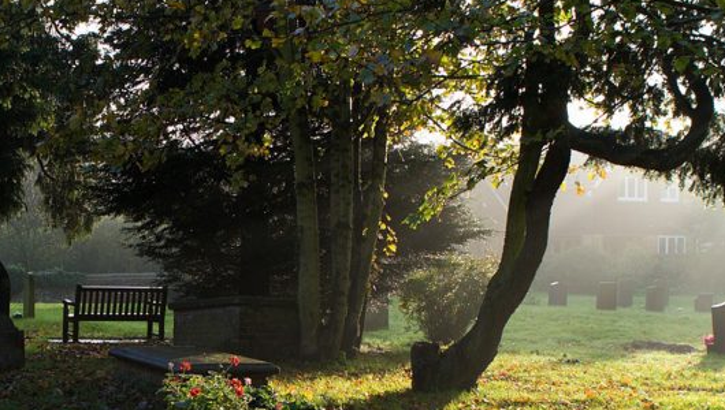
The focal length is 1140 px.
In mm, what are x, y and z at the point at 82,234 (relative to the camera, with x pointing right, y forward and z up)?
(-6726, 27826, -711)

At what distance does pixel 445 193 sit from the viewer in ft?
55.6

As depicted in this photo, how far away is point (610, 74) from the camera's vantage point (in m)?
13.3

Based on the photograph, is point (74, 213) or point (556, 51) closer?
point (556, 51)

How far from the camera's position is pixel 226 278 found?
2352 centimetres

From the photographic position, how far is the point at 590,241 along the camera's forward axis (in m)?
63.8

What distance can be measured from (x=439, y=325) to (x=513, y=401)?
31.4ft

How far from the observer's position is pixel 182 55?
20349 millimetres

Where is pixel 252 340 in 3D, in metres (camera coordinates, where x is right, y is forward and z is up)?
(-1.74, 18.15, -2.16)

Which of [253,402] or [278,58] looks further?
[278,58]

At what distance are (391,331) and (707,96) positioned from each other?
59.3 ft

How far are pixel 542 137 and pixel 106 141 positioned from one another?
5377mm

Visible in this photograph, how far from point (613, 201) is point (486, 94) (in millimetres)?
56317

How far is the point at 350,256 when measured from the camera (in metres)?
18.8

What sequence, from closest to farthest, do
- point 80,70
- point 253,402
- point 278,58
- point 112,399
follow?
point 253,402
point 112,399
point 278,58
point 80,70

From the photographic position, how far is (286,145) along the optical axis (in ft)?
70.4

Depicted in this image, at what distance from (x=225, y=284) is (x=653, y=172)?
1171 centimetres

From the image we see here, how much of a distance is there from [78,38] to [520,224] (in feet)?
37.3

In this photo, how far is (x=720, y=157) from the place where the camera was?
13.6 m

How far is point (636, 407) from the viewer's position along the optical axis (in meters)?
14.2

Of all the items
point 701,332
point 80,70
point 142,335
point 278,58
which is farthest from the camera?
point 701,332

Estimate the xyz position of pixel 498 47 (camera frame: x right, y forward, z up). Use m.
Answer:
(1.39, 11.62, 1.62)

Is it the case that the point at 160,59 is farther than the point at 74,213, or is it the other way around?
the point at 74,213
